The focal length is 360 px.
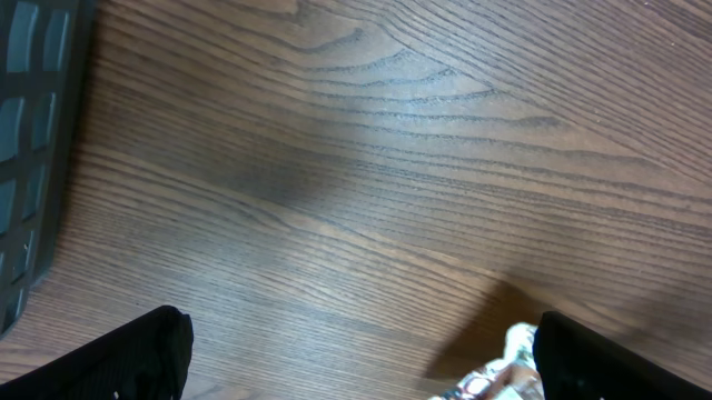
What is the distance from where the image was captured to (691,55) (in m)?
0.242

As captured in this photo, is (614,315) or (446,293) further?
(614,315)

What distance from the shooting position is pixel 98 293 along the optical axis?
25.2 centimetres

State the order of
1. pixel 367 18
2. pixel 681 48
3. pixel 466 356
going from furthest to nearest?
pixel 466 356 > pixel 681 48 > pixel 367 18

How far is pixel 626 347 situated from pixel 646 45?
255 mm

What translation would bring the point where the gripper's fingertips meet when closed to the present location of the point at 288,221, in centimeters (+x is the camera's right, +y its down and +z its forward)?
(-4.6, -1.9, 15.4)

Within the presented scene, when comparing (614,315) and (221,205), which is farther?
(614,315)

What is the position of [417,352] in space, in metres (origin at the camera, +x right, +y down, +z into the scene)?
(0.050, 0.126, 0.298)

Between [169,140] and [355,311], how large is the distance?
0.177 meters

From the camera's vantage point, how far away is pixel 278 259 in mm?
258

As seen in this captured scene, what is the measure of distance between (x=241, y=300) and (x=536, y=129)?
24.2 cm

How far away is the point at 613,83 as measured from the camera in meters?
0.243

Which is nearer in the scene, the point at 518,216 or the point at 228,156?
the point at 228,156

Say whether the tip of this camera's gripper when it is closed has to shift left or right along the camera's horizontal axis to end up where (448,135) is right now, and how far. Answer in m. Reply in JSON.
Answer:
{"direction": "right", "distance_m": 0.062}

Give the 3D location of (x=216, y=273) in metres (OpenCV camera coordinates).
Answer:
(-0.100, 0.052, 0.256)

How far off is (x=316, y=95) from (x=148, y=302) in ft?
0.623

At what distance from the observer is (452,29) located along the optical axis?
221 millimetres

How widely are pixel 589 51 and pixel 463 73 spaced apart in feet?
0.281

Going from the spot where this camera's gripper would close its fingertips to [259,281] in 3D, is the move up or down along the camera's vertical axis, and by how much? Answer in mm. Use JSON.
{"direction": "down", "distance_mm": 25}

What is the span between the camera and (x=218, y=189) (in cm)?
23.7

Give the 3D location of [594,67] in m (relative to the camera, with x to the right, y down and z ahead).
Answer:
(0.158, -0.089, 0.238)

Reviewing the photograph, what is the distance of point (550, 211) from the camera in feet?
0.882

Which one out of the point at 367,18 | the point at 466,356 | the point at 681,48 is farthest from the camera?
the point at 466,356

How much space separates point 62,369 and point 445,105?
22.4cm

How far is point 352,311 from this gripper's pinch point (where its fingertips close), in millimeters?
190

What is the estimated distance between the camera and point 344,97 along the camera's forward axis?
227 millimetres

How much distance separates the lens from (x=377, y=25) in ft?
0.707
